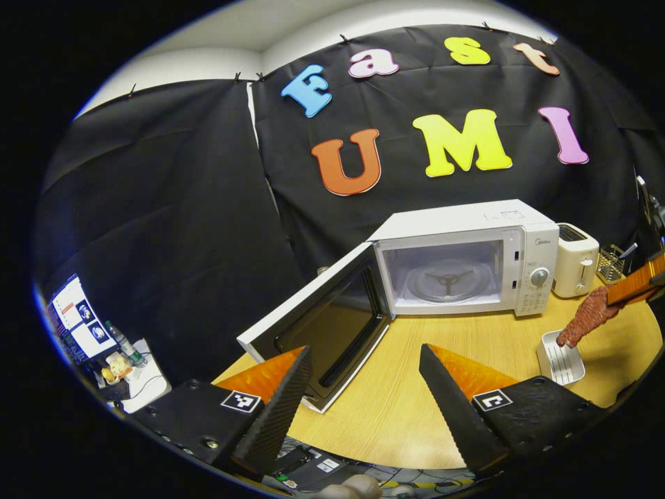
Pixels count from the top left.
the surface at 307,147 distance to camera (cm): 85.7
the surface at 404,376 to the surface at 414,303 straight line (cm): 20.4
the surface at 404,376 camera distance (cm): 32.9
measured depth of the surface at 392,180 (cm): 77.3
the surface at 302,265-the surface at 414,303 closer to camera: surface at 414,303
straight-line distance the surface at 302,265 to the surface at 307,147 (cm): 61.5
